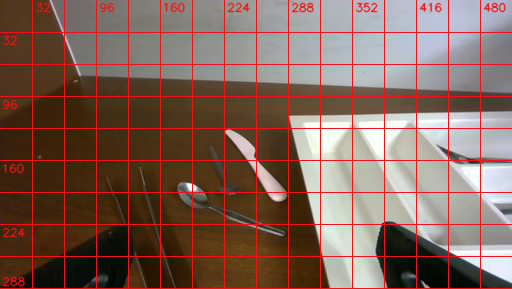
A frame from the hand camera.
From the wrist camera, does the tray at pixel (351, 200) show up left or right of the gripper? right
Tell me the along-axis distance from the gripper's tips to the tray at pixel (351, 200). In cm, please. 19.1 centimetres
